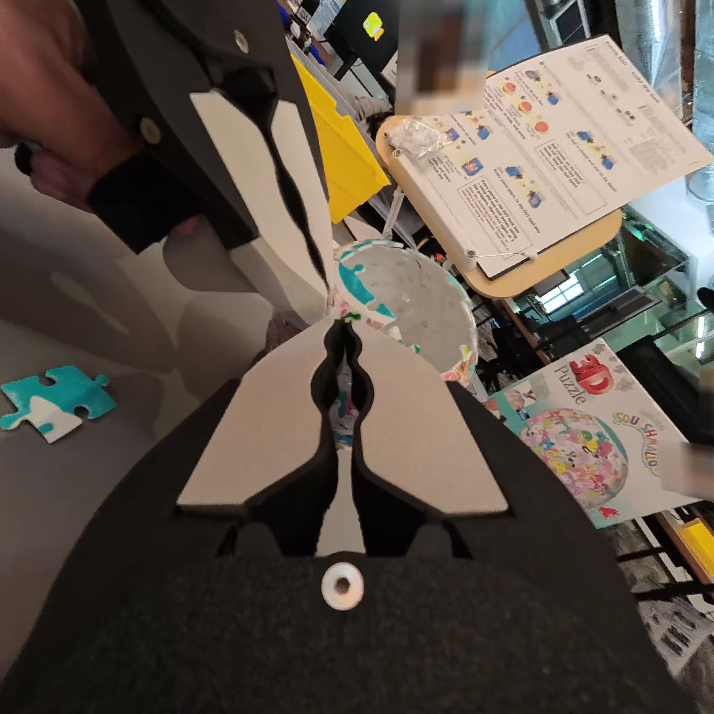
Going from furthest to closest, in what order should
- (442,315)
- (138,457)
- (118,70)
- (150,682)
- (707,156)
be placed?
1. (707,156)
2. (442,315)
3. (138,457)
4. (118,70)
5. (150,682)

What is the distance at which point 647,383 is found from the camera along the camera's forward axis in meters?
1.382

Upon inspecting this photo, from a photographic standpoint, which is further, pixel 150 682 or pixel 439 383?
pixel 439 383

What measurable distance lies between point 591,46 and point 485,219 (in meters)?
0.390

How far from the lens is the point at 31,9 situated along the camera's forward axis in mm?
89

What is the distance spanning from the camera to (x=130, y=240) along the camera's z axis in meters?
0.113

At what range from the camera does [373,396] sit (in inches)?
3.53

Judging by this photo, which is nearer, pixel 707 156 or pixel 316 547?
pixel 316 547

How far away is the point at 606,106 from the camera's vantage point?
53.4 centimetres

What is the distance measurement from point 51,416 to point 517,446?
0.164m

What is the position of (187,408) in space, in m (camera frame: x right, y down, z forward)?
(-0.091, 0.027, 0.179)

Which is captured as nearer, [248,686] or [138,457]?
[248,686]

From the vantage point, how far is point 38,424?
0.413 ft

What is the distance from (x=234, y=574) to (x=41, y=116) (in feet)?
0.447

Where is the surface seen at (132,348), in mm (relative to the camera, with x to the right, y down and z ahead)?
(-118, -5, 174)

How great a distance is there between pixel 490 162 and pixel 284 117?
480 mm

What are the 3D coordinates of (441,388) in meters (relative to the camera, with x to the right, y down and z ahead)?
(0.023, 0.008, 0.093)

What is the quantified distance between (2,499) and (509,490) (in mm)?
157

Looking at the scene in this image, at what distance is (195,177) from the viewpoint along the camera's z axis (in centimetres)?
9.3

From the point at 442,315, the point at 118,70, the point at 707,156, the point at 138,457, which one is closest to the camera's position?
the point at 118,70

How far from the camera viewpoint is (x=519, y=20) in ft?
14.333

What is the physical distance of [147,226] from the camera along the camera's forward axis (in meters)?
0.110

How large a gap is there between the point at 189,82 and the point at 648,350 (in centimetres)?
180.5
